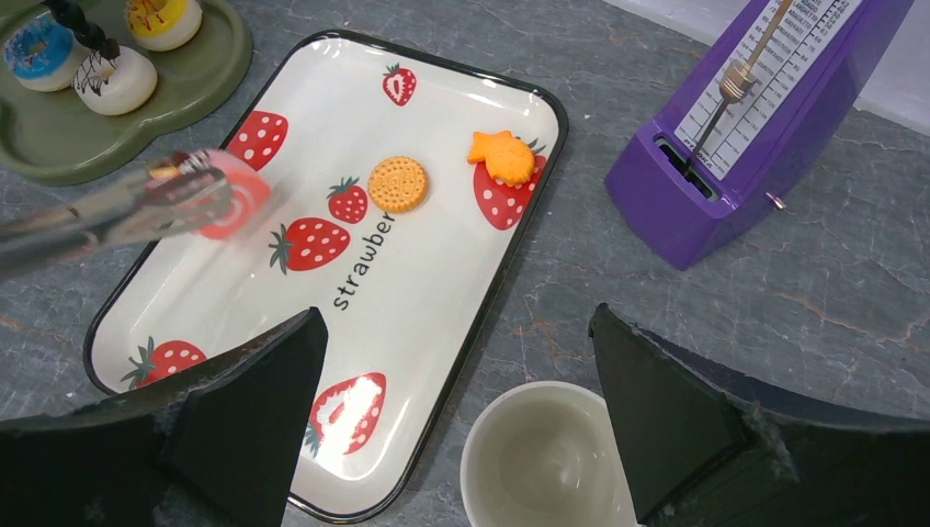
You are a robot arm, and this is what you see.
Width of the round cookie near (398, 181) please.
I'd say 4.7 centimetres.

Any idea how far the round cookie near (398, 181) is from the strawberry tray near (363, 101)?
Straight line: 9.8 centimetres.

